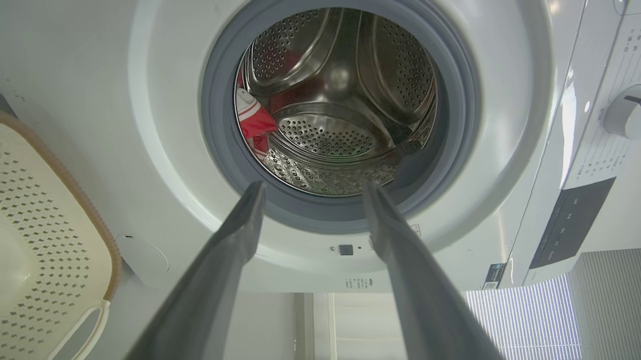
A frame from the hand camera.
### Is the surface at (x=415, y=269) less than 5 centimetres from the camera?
no

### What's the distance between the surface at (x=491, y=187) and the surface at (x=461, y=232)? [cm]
around 7.8 centimetres

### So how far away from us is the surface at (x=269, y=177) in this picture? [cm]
around 44.1 centimetres

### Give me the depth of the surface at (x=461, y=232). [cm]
around 36.0 centimetres

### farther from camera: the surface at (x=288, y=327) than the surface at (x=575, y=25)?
yes

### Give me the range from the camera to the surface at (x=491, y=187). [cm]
around 32.8 centimetres

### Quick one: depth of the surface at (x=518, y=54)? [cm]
around 25.0 centimetres

